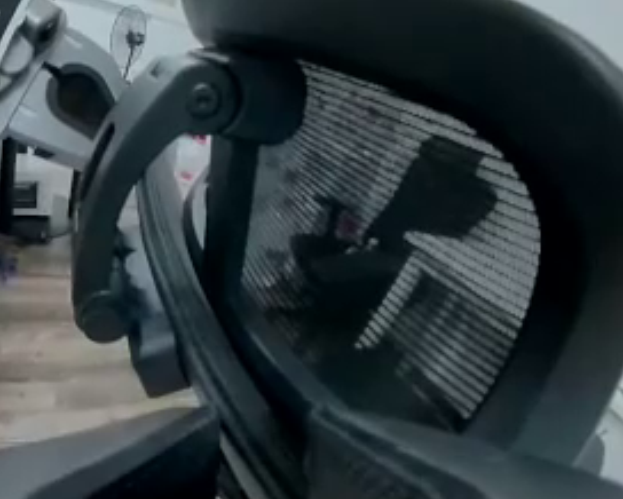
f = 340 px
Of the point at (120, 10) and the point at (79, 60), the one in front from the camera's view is the point at (79, 60).
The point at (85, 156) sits eight inches from the camera.
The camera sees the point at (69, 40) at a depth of seven inches.
